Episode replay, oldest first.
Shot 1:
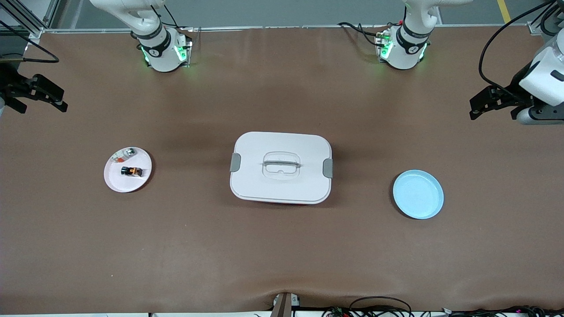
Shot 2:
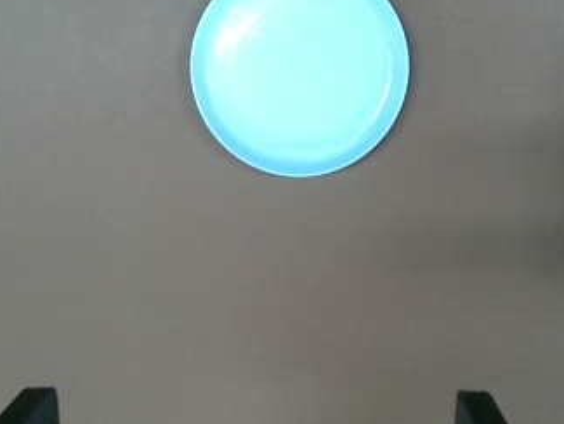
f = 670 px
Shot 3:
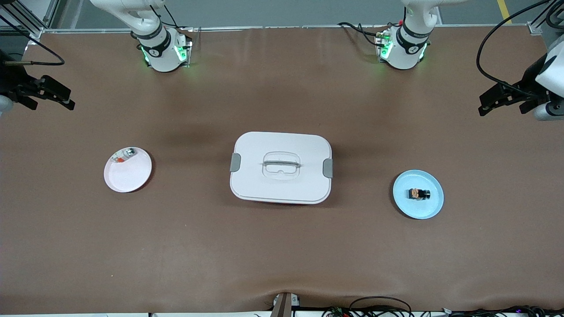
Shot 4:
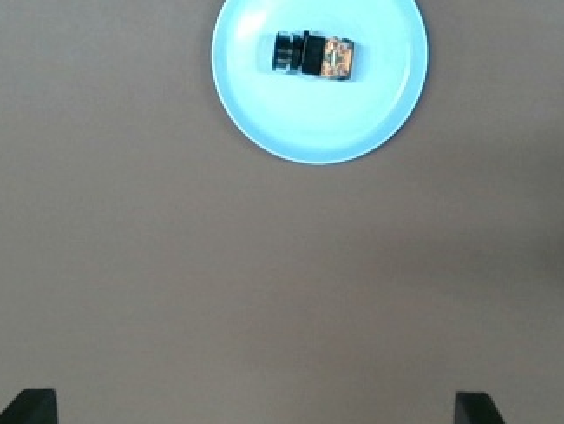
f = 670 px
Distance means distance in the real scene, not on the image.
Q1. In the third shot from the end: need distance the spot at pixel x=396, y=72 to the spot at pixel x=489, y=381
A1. 0.300 m

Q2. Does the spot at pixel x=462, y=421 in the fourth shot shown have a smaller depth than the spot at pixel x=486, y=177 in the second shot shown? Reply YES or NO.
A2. YES

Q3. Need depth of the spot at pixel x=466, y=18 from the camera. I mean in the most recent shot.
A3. 0.572 m

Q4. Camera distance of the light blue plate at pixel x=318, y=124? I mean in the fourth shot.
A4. 0.595 m

